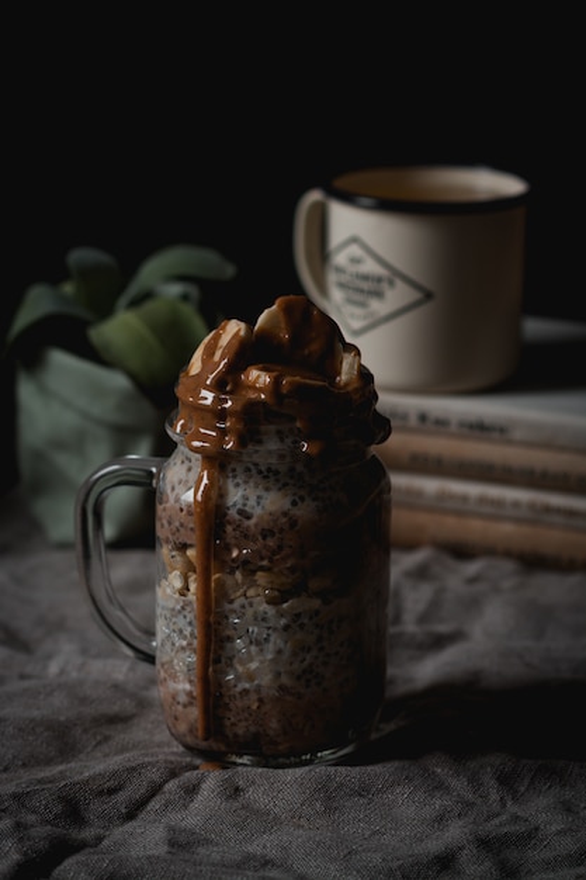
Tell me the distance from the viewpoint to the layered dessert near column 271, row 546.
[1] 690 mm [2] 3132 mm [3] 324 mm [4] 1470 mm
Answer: 1
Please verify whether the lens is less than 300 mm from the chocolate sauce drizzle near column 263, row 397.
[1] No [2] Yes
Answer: 1
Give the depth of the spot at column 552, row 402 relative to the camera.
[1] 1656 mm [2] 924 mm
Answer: 2
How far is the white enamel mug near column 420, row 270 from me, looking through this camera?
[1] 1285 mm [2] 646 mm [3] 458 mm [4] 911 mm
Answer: 4
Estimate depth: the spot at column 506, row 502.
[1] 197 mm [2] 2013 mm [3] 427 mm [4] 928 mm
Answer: 4
